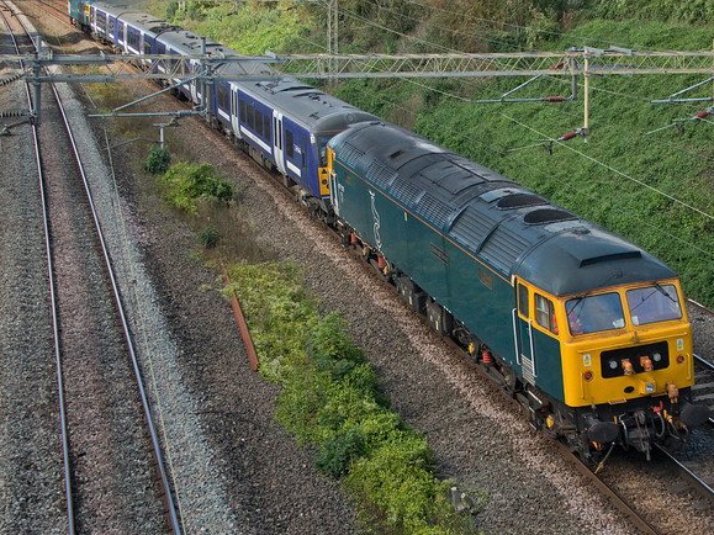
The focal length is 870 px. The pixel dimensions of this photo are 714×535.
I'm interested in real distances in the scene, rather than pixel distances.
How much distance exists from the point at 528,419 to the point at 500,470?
1.47m

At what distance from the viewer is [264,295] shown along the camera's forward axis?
18.5 m

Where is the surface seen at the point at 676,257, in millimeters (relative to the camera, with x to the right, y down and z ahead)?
(7475, -242, 20043)

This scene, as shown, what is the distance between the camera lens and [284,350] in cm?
1612

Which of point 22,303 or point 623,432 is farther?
point 22,303

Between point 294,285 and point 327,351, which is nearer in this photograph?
point 327,351

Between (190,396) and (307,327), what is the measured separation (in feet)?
9.79

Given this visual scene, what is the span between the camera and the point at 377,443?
12.5 m

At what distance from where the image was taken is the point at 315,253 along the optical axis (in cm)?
2086

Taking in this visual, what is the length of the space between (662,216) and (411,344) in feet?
29.5

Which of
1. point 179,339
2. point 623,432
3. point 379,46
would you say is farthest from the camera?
point 379,46

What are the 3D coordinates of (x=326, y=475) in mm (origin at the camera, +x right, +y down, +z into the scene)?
(-422, 2879, 12191)

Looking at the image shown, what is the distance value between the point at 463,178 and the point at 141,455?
22.5 ft

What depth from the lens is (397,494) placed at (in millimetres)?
11248

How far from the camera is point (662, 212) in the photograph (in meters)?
21.7

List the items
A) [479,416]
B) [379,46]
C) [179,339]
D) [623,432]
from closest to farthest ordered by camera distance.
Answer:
1. [623,432]
2. [479,416]
3. [179,339]
4. [379,46]

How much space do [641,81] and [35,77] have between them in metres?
19.8

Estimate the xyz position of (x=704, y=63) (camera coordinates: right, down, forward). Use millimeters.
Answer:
(10513, -6172, 25730)

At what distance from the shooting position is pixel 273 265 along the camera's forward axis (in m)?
20.1

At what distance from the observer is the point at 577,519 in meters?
10.9

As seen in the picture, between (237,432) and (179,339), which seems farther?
(179,339)

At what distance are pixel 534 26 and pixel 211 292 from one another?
889 inches

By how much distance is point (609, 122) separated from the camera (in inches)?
1088
